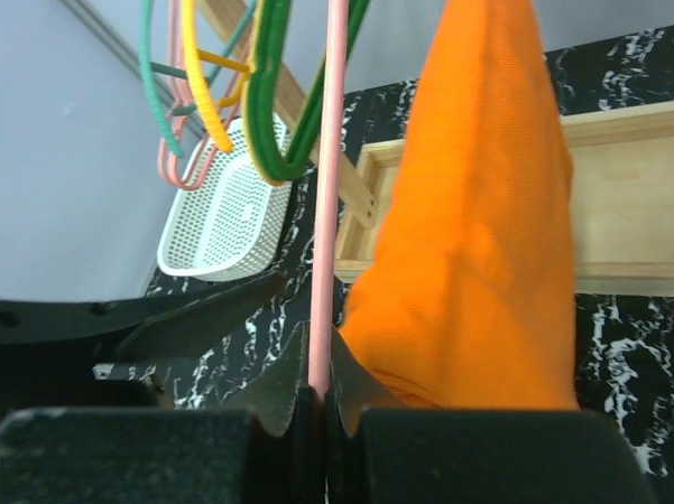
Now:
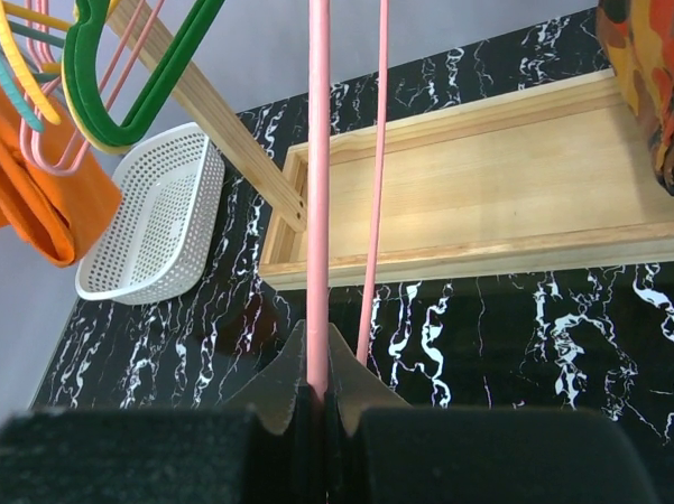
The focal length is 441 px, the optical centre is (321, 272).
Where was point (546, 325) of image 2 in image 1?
[603, 346]
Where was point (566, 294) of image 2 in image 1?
[626, 318]
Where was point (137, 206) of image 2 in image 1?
[211, 186]
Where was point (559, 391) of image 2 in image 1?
[608, 409]
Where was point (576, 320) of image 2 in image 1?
[633, 345]
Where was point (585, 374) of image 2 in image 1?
[636, 397]
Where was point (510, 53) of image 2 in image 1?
[595, 64]
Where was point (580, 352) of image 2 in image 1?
[633, 375]
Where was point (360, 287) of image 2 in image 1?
hidden
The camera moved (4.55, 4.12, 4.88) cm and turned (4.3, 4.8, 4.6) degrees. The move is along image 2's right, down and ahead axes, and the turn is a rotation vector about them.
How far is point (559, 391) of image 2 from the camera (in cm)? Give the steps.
In image 1: (608, 409)
Lens distortion: small
Corrected for the turn = (608, 409) rotated by (-4.3, -4.8, -4.6) degrees = (575, 417)
Shift in y = 417 - 391 = 26 px
Pixels from centre = 417 - 272 = 145 px
Depth = (focal length * move down - pixels from centre * move ahead) / shift = (441 * 4.12 - 145 * 4.88) / 26 = (1816.92 - 707.6) / 26 = 1109.32 / 26 = 42.7 cm
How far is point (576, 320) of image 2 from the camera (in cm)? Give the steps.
In image 1: (633, 345)
Lens distortion: small
Corrected for the turn = (633, 345) rotated by (-4.3, -4.8, -4.6) degrees = (590, 352)
Shift in y = 352 - 320 = 32 px
Pixels from centre = 352 - 272 = 80 px
Depth = (focal length * move down - pixels from centre * move ahead) / shift = (441 * 4.12 - 80 * 4.88) / 32 = (1816.92 - 390.4) / 32 = 1426.52 / 32 = 44.6 cm
